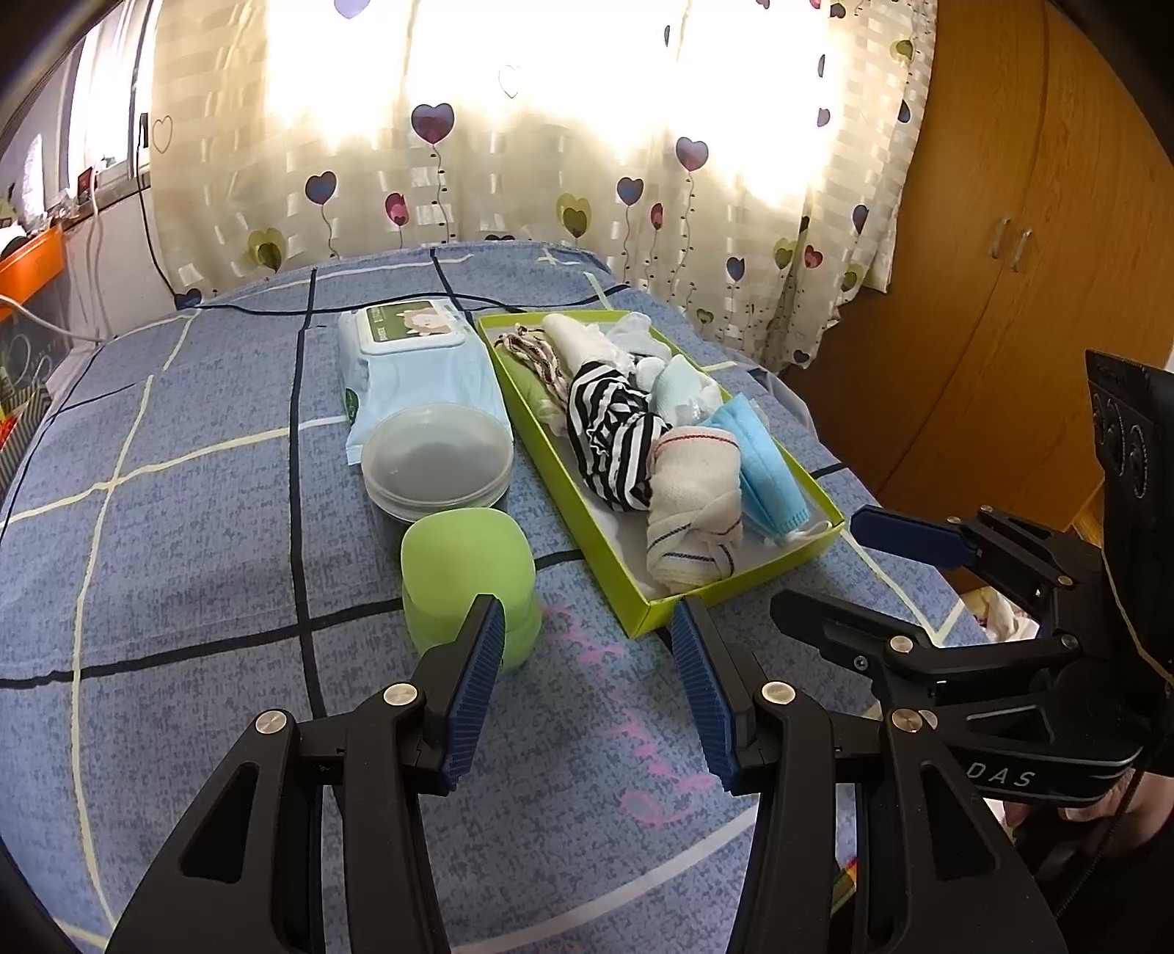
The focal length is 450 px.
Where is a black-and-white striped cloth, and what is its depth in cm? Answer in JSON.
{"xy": [613, 428], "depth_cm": 25.0}
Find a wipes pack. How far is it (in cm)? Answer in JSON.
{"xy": [405, 356], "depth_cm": 23.2}
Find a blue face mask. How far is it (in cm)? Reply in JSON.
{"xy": [776, 511], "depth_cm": 24.4}
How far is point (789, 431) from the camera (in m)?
0.363
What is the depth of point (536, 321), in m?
0.374
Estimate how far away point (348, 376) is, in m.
0.244
